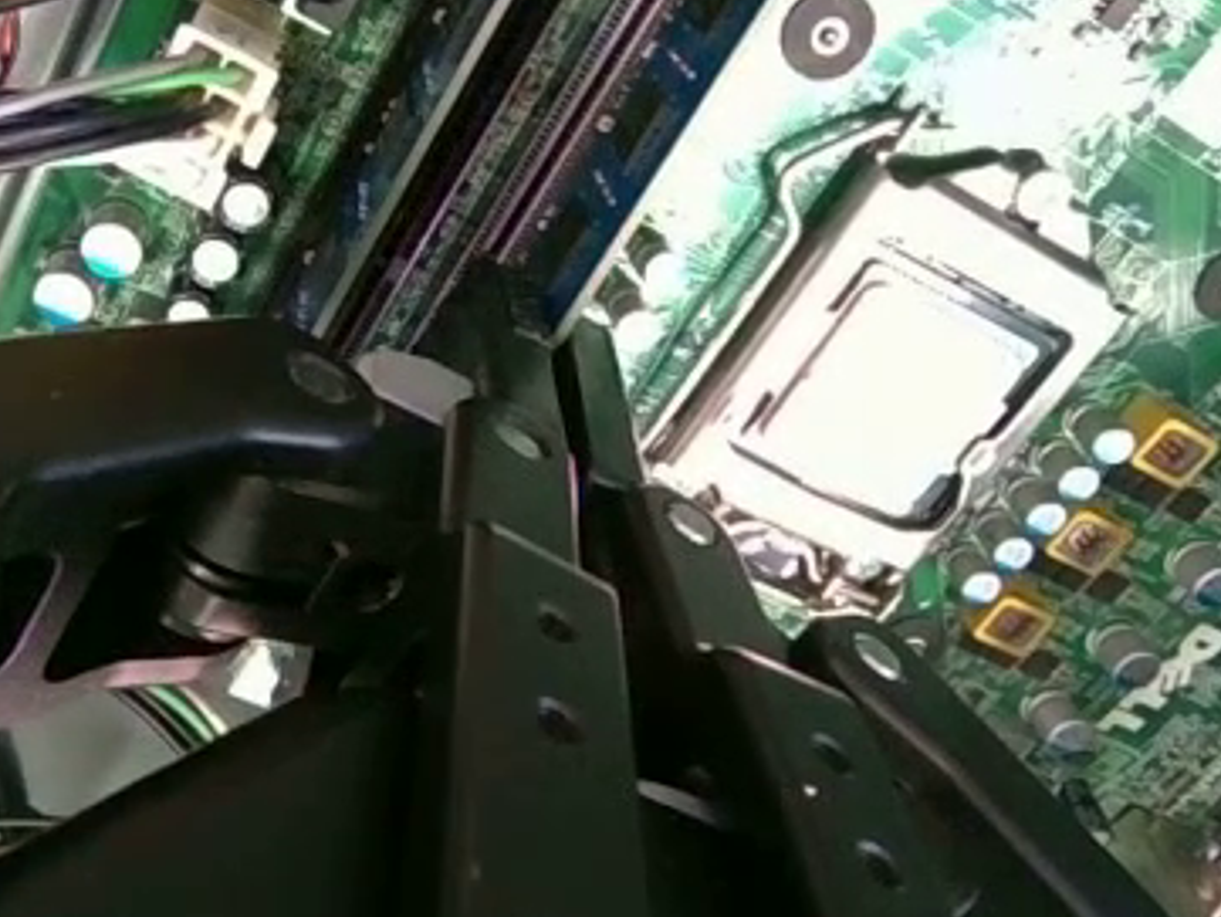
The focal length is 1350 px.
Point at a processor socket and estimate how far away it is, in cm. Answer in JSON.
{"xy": [921, 333], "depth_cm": 18.7}
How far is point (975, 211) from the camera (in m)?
0.178
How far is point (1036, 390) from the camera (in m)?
0.193
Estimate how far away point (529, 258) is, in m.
0.177
